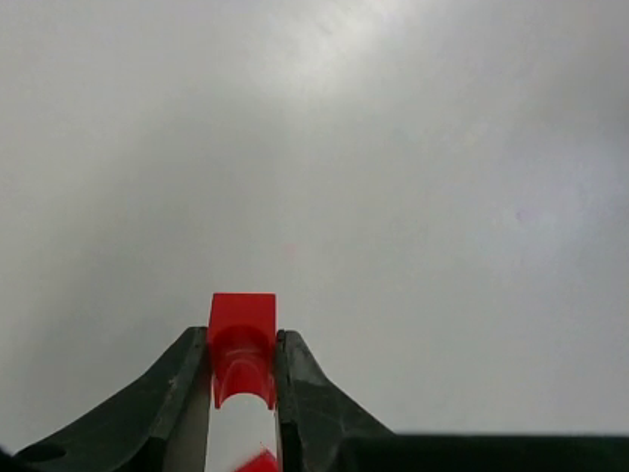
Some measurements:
point (398,100) camera range (centimetres):
27.0
point (353,64) to point (614,109) dist (centimetres):
12.0
estimated 3D distance, point (186,360) to point (398,100) (centimetres):
18.7
sensor-to-point (561,227) distance (centimetres):
28.8
point (561,227) distance from point (342,156) (centimetres):
10.9
measured depth of point (353,64) (centimetres):
26.5
